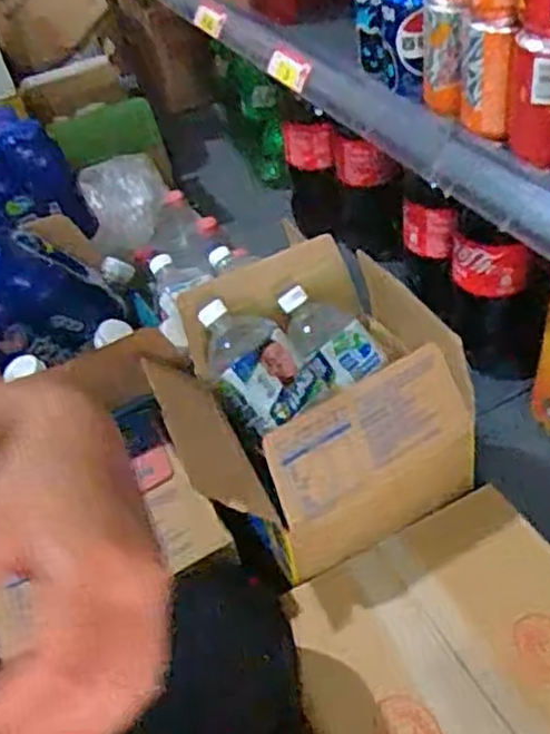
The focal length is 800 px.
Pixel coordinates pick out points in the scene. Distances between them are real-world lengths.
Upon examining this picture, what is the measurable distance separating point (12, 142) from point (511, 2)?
64.9 centimetres

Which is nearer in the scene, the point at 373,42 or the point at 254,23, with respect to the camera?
the point at 373,42

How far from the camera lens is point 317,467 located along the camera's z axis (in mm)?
736

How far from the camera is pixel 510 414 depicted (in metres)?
1.096

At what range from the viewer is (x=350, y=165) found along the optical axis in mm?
1317

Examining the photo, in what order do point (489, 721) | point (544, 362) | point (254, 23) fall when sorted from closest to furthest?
point (489, 721) → point (544, 362) → point (254, 23)

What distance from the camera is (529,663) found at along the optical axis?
0.694 m

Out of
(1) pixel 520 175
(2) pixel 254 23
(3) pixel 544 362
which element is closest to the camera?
(1) pixel 520 175

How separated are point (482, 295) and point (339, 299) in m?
0.264

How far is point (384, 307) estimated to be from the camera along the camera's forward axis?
34.78 inches

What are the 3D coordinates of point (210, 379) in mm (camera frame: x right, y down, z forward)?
(-71, 14, 901)

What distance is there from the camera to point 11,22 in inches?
68.83

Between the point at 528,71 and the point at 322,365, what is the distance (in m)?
0.351

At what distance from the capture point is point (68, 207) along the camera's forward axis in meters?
1.040

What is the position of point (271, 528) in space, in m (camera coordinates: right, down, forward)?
(-0.003, 0.154, 0.766)

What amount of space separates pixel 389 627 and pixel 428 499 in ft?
0.456

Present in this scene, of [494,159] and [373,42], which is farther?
[373,42]

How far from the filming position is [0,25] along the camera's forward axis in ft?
5.801

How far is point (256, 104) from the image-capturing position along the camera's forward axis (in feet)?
5.290

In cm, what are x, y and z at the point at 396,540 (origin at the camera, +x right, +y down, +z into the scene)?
(12.5, 17.9, 81.7)

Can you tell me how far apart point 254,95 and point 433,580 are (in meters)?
1.134

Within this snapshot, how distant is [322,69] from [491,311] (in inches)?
15.07
